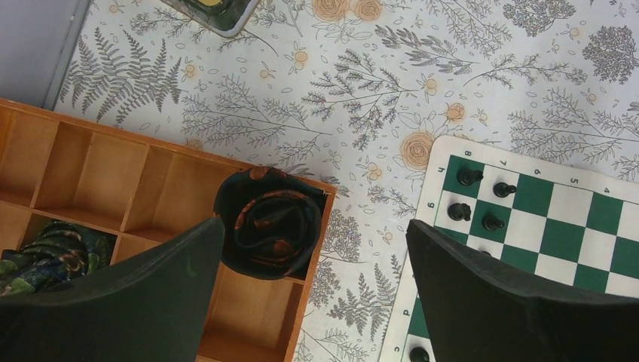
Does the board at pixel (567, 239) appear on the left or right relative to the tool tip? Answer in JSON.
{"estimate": "right"}

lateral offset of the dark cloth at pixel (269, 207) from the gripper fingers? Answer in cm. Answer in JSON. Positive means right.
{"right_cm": -4.1}

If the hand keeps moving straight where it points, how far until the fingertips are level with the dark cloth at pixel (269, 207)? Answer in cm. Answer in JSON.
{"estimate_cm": 7.9}

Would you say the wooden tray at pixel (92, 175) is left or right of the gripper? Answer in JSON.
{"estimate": "left"}

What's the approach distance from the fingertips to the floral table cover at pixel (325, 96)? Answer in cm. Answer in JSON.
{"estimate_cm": 20.5}

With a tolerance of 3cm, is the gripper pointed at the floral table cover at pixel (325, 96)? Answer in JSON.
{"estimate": false}

